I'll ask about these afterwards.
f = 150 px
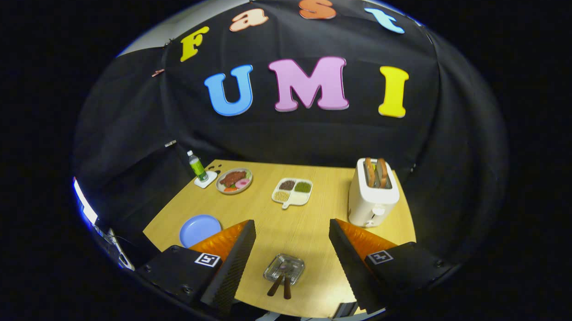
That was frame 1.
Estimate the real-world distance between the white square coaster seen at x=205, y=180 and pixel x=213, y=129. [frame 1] 382 mm
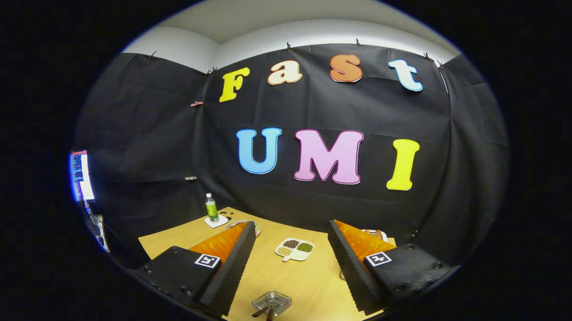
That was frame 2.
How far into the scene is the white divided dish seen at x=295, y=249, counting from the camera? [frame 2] 555 mm
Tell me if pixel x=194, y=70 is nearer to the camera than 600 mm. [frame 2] no
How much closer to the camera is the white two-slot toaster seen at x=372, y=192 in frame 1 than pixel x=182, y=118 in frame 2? 657 mm
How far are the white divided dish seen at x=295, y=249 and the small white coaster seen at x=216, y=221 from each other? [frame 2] 530 mm
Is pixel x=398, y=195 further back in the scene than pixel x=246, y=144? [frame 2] no
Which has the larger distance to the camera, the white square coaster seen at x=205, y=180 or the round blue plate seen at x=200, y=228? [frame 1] the white square coaster
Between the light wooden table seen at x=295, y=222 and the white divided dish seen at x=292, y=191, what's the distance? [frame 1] 166 mm
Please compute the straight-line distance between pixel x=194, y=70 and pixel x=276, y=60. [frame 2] 827 mm
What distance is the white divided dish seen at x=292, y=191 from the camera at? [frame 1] 608 mm
